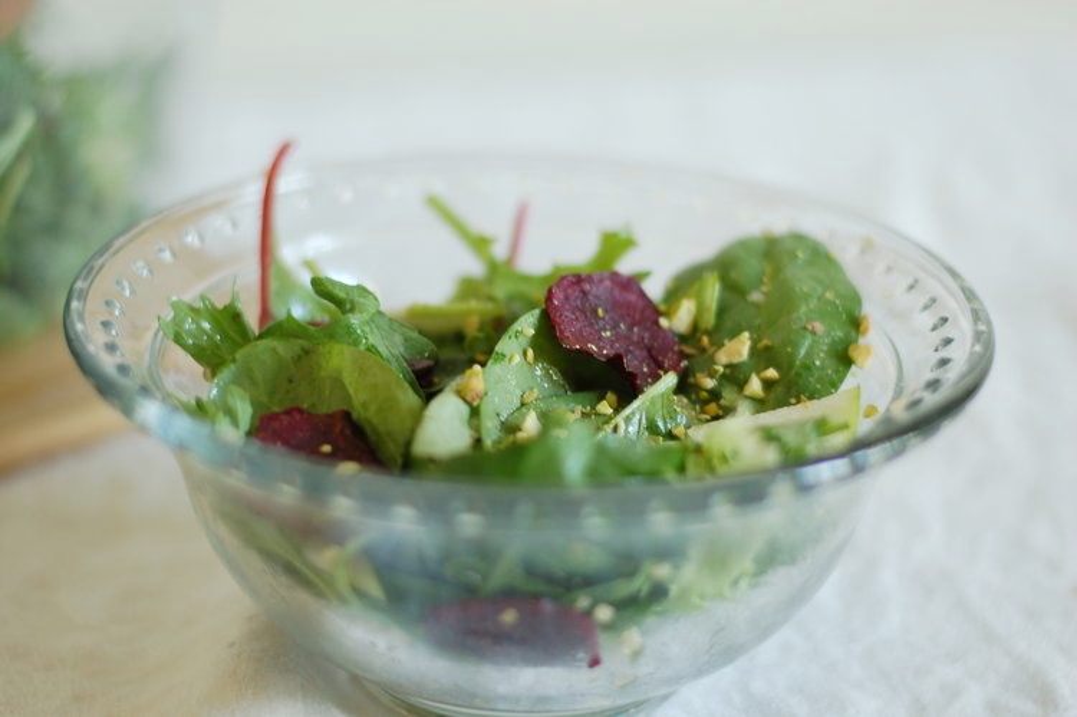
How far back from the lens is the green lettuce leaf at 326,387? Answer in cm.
Around 45.0 centimetres.
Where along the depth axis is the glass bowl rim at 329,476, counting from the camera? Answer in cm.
Around 38.3 centimetres.
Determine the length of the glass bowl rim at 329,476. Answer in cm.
Around 19.9 centimetres.
